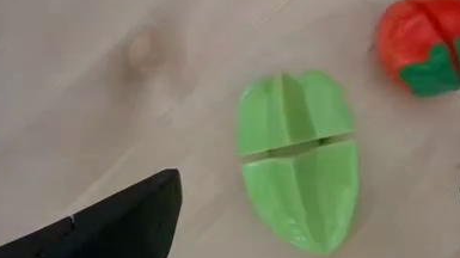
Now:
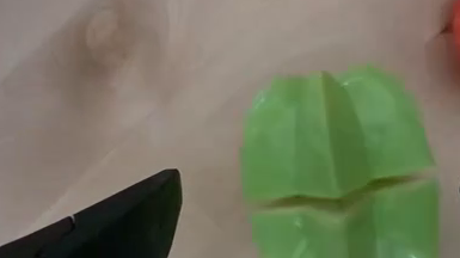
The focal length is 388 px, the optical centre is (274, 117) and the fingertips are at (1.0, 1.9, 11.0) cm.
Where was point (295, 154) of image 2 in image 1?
[267, 125]
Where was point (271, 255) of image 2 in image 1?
[253, 192]
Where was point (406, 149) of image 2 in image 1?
[336, 120]
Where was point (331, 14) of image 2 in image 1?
[296, 36]
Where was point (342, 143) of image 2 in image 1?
[294, 117]
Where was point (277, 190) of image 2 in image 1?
[256, 148]
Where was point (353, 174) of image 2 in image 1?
[301, 135]
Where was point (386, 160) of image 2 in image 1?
[324, 127]
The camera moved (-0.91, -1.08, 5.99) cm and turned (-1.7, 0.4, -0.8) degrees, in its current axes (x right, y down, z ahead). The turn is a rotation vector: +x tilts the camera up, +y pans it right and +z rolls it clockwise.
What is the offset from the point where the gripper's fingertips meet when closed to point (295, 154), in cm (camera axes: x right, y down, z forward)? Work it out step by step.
Same point in image 1: (267, 125)
Lens distortion: small
Without the rotation = (267, 125) rotated by (1.7, -0.4, 0.8) degrees = (264, 113)
Shift in y = 113 - 154 = -41 px
Pixels from centre = 113 - 117 = -4 px
Depth = (focal length · move down - pixels from centre · move ahead) / shift = (388 · (-1.08) - (-4) · 5.99) / (-41) = (-419.04 - (-23.96)) / (-41) = -395.08 / (-41) = 9.6 cm
Right of the camera = (x - centre x) · depth / focal length = (295 - 274) · 9.6 / 388 = 0.5 cm
Down from the camera = (y - centre y) · depth / focal length = (154 - 117) · 9.6 / 388 = 0.9 cm
From the fingertips = (right, down, depth) - fingertips = (0.5, 0.9, 9.6) - (1.0, 1.9, 11.0) = (-0.5, -1.0, -1.4) cm
Would the fingertips close on that exact spot? maybe
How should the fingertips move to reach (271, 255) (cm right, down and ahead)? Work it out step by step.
Same point in image 1: (253, 192)
Lens distortion: small
Without the rotation = (253, 192) rotated by (1.7, -0.4, 0.8) degrees = (249, 180)
Shift in y = 180 - 255 = -75 px
Pixels from centre = 180 - 117 = 63 px
Depth = (focal length · move down - pixels from centre · move ahead) / shift = (388 · (-1.08) - 63 · 5.99) / (-75) = (-419.04 - 377.37) / (-75) = -796.41 / (-75) = 10.6 cm
Right of the camera = (x - centre x) · depth / focal length = (271 - 274) · 10.6 / 388 = -0.1 cm
Down from the camera = (y - centre y) · depth / focal length = (255 - 117) · 10.6 / 388 = 3.8 cm
From the fingertips = (right, down, depth) - fingertips = (-0.1, 3.8, 10.6) - (1.0, 1.9, 11.0) = (-1.1, 1.9, -0.4) cm
Would the fingertips close on that exact spot? maybe
